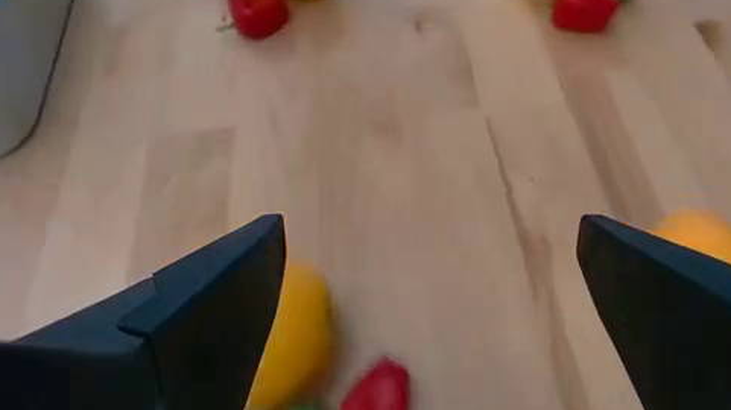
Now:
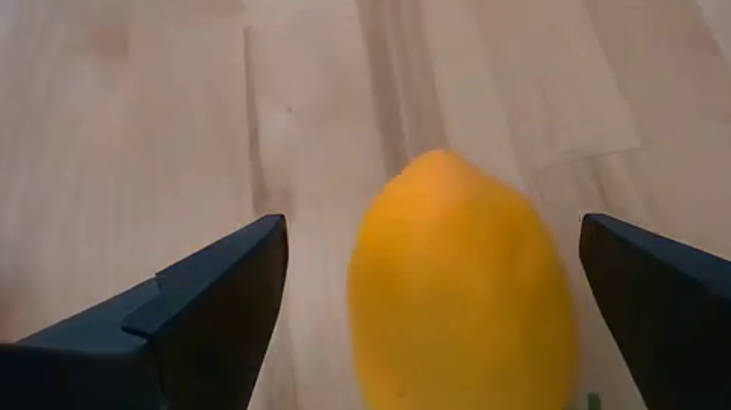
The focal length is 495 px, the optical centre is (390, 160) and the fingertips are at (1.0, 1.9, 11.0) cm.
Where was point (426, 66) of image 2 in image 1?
[631, 149]
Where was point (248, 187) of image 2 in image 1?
[514, 236]
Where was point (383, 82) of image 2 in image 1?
[601, 162]
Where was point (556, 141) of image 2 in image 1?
out of view
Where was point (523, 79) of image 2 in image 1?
[708, 160]
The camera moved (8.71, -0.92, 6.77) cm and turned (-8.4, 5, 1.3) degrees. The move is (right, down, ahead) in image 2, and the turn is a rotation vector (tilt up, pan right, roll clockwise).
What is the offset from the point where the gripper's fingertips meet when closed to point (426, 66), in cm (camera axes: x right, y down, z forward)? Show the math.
Same point in image 1: (631, 149)
Lens distortion: small
With the camera's turn undone = (631, 149) rotated by (8.4, -5, -1.3) degrees = (582, 72)
Parallax in x = 582 − 426 = 156 px
Pixels from centre = 582 − 390 = 192 px
Depth = (focal length × move right − pixels from centre × move ahead) / parallax = (495 × 8.71 − 192 × 6.77) / 156 = (4311.45 − 1299.84) / 156 = 3011.61 / 156 = 19.3 cm
Right of the camera = (x − centre x) × depth / focal length = (426 − 390) × 19.3 / 495 = 1.4 cm
Down from the camera = (y − centre y) × depth / focal length = (66 − 160) × 19.3 / 495 = -3.7 cm
Offset = (right, down, depth) − fingertips = (1.4, -3.7, 19.3) − (1.0, 1.9, 11.0) = (0.4, -5.6, 8.3) cm
Would closing now pinch that exact spot? no
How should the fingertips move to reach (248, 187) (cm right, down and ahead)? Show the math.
Same point in image 1: (514, 236)
Lens distortion: small
With the camera's turn undone = (514, 236) rotated by (8.4, -5, -1.3) degrees = (469, 160)
Parallax in x = 469 − 248 = 221 px
Pixels from centre = 469 − 390 = 79 px
Depth = (focal length × move right − pixels from centre × move ahead) / parallax = (495 × 8.71 − 79 × 6.77) / 221 = (4311.45 − 534.83) / 221 = 3776.62 / 221 = 17.1 cm
Right of the camera = (x − centre x) × depth / focal length = (248 − 390) × 17.1 / 495 = -4.9 cm
Down from the camera = (y − centre y) × depth / focal length = (187 − 160) × 17.1 / 495 = 0.9 cm
Offset = (right, down, depth) − fingertips = (-4.9, 0.9, 17.1) − (1.0, 1.9, 11.0) = (-5.9, -1.0, 6.1) cm
Would closing now pinch that exact spot? no
